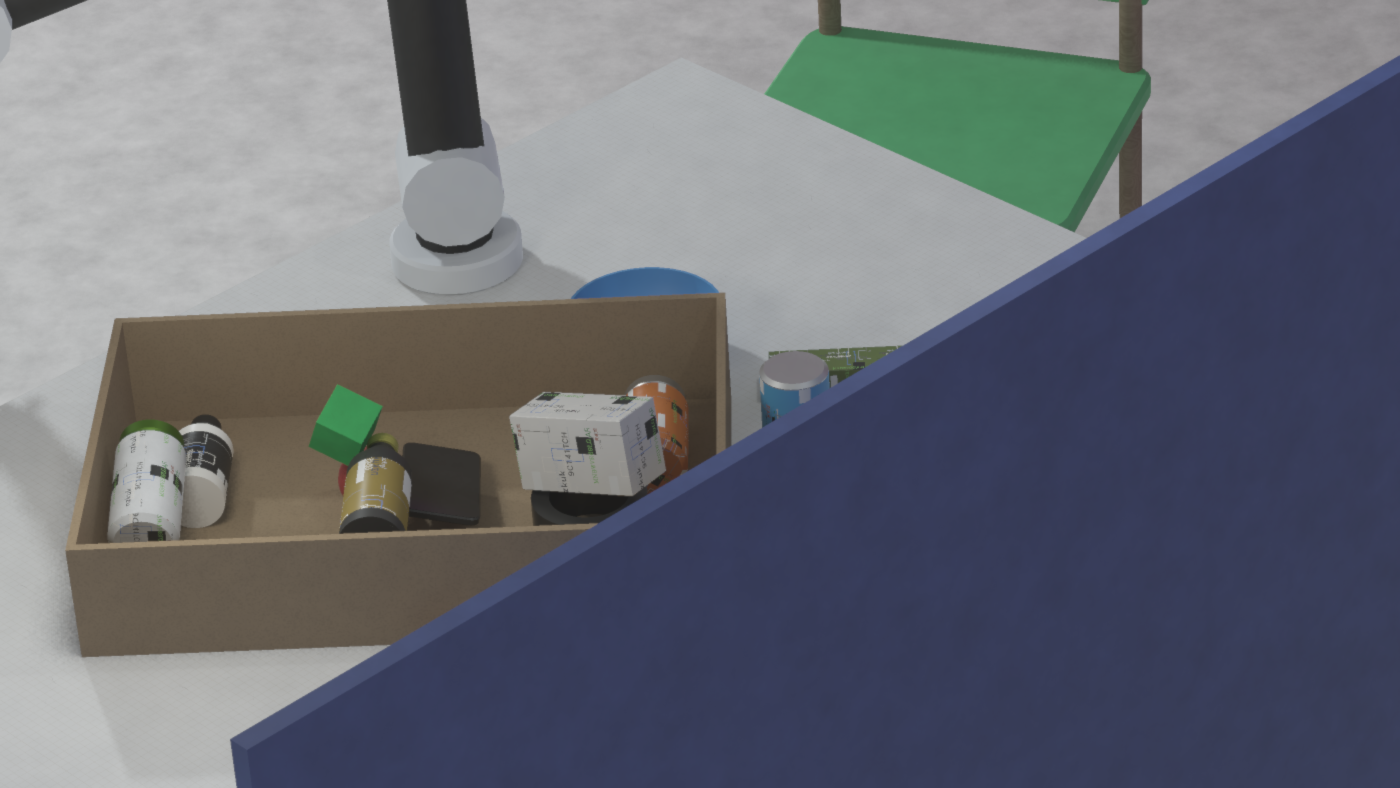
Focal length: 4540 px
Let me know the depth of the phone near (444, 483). Approximately 431 centimetres
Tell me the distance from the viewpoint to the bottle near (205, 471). Approximately 432 centimetres
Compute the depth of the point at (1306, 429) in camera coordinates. Approximately 425 centimetres
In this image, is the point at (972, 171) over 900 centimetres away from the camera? No
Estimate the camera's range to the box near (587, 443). Approximately 421 centimetres
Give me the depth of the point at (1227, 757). Approximately 436 centimetres
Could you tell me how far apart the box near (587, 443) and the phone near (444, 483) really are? Approximately 17 centimetres
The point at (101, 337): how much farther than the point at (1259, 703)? Approximately 156 centimetres
